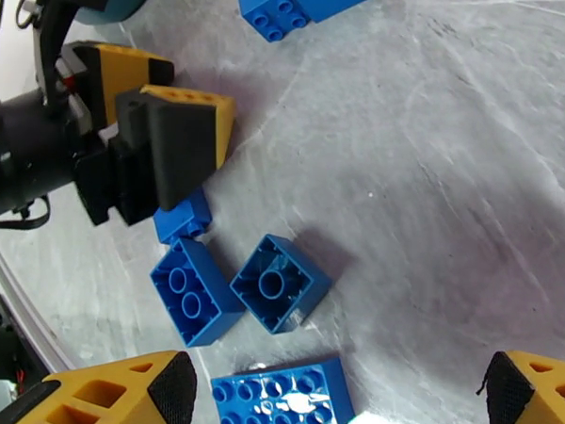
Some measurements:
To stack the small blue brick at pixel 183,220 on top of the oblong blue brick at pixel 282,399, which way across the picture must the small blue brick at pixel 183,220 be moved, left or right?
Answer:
Right
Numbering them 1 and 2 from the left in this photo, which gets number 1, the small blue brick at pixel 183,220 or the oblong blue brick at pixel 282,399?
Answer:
The small blue brick
